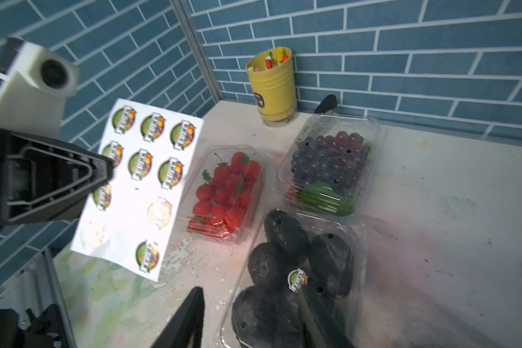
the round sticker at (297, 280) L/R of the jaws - right
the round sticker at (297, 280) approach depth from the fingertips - 0.105 m
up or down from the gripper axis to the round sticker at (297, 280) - down
